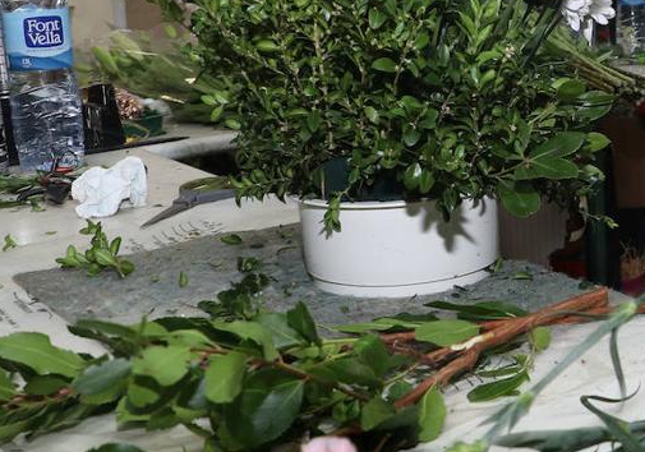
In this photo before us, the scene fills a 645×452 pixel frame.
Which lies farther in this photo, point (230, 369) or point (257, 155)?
point (257, 155)

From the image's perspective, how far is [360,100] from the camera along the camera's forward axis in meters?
1.10

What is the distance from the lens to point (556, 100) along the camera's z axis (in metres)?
1.12

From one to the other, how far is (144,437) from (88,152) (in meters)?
1.33

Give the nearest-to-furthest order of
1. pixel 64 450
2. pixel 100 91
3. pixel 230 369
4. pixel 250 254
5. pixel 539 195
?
pixel 230 369 → pixel 64 450 → pixel 539 195 → pixel 250 254 → pixel 100 91

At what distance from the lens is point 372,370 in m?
0.79

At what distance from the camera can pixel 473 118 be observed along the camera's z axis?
3.58 feet

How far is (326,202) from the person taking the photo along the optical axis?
119 cm

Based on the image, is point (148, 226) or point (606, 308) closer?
point (606, 308)

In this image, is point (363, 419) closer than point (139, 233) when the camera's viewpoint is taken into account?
Yes

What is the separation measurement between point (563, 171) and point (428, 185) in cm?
13

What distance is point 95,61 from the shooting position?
2.70m

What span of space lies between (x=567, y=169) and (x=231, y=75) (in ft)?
1.17

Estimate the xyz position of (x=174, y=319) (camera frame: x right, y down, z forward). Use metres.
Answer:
(-0.10, 0.07, 0.85)

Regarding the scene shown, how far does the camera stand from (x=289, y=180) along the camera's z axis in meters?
1.19

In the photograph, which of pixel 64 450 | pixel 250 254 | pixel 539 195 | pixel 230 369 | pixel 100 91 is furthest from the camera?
pixel 100 91

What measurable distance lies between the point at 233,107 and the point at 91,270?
0.31 meters

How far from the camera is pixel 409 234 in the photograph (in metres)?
1.18

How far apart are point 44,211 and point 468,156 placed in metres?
0.84

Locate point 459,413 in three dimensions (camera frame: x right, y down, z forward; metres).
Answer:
(0.11, 0.15, 0.93)

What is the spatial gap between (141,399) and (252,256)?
26.6 inches

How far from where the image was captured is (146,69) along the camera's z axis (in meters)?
2.57

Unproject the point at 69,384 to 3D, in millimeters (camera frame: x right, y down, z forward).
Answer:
(-175, 110, 842)
